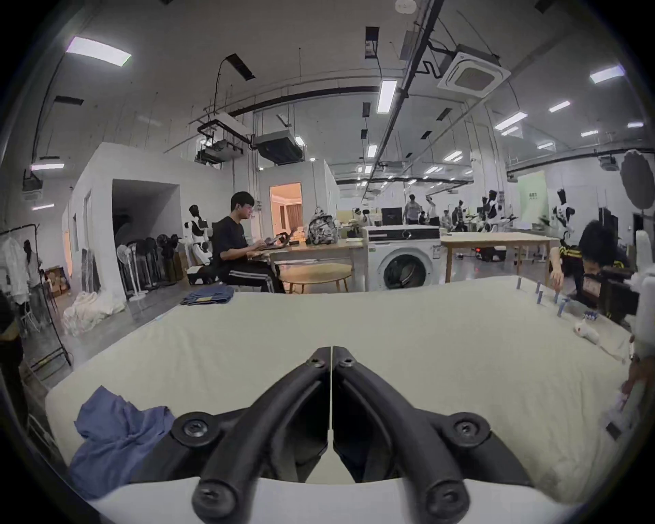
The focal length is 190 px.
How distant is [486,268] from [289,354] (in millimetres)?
4048

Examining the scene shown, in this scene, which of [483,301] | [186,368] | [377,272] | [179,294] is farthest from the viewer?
[179,294]

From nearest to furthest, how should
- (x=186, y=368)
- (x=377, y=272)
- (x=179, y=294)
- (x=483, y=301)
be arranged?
(x=186, y=368) < (x=483, y=301) < (x=377, y=272) < (x=179, y=294)

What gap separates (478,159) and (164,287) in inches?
375.65

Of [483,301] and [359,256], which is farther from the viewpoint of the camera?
[359,256]

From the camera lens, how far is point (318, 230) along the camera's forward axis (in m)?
1.665

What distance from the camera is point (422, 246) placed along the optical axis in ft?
4.480

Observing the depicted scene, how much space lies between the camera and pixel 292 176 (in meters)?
6.092

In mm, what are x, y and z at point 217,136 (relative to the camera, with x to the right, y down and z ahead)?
(-3163, -3608, 4233)

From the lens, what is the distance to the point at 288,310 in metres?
0.803

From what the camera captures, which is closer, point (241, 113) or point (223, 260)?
point (223, 260)

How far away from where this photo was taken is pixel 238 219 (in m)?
1.641

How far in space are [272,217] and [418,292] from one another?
6283 mm

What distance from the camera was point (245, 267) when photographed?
156.7cm

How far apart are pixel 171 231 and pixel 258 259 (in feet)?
13.198

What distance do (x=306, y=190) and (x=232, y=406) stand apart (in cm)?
647.2

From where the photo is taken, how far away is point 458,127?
4.852 m

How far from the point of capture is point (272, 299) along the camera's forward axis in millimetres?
941

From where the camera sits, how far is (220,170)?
520.8cm

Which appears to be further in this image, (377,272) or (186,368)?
(377,272)

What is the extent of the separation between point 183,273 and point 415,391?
5.041 m

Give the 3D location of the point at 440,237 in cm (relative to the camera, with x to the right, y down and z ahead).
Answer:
(87.5, -19.2, 134.6)

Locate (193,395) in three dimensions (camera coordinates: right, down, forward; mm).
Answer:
(-313, 310, 310)
